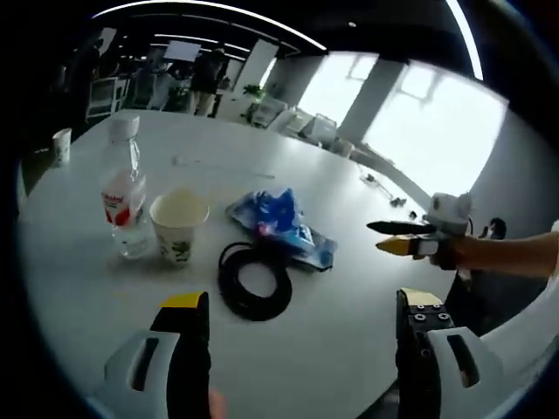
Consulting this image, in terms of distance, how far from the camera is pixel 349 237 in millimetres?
458

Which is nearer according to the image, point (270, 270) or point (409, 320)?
point (409, 320)

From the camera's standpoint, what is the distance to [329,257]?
322 millimetres

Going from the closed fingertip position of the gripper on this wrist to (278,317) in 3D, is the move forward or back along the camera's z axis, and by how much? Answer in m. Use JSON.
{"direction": "forward", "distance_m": 0.094}

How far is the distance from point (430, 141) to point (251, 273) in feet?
8.131

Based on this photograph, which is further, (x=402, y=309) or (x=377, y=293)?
(x=377, y=293)

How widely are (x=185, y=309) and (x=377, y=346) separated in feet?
0.976

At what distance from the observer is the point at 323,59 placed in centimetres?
315.0

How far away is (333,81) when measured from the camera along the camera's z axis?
3011mm

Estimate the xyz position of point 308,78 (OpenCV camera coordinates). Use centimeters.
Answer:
(27.4, -326.1, 356.0)

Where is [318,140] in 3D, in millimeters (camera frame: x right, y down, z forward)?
(265, -929, 2186)

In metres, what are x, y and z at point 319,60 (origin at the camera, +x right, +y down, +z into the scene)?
(0.526, -3.708, 3.276)

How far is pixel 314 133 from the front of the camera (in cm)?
212.5

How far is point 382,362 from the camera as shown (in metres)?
0.202

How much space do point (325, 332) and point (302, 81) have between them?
494.5cm

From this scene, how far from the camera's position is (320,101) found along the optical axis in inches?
130.63

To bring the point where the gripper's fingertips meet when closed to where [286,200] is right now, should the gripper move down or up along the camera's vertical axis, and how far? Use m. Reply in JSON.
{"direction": "up", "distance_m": 0.080}

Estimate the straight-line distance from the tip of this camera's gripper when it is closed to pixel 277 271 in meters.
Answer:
0.159

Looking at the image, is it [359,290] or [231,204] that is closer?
[359,290]

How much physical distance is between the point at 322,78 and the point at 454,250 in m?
4.309

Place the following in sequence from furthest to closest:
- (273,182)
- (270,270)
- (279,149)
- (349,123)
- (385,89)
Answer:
(349,123), (385,89), (279,149), (273,182), (270,270)

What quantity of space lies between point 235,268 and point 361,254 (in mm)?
302

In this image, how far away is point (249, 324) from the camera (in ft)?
0.634

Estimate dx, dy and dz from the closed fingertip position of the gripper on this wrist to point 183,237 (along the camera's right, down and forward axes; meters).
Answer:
(-0.123, -0.025, 0.051)

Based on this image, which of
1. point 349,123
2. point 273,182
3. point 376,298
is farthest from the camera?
point 349,123

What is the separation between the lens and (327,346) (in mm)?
206

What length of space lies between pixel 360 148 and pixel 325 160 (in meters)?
1.865
